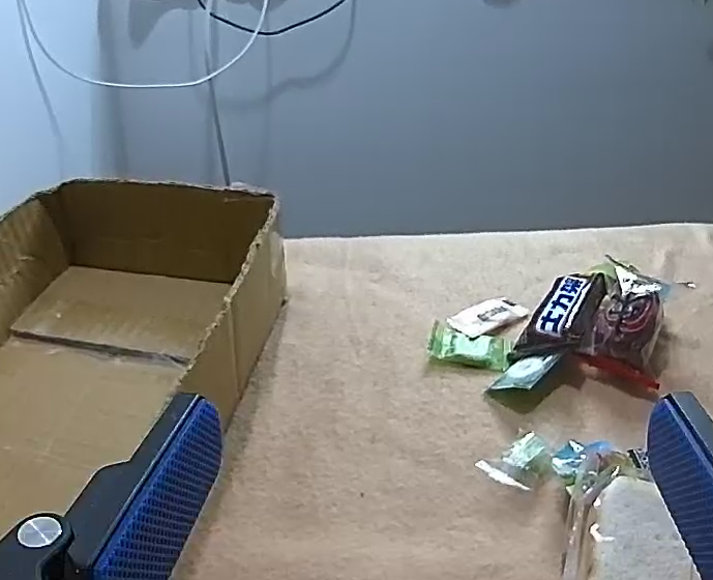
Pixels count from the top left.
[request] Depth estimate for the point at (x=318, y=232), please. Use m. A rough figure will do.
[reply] roughly 0.88 m
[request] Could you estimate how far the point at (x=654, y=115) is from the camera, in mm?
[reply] roughly 794 mm
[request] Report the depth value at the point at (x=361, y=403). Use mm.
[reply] roughly 305 mm
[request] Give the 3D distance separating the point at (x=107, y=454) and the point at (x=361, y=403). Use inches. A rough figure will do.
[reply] roughly 5 in
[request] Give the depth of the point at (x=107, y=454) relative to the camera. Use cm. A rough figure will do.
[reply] roughly 27 cm
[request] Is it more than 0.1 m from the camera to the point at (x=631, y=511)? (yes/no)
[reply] yes
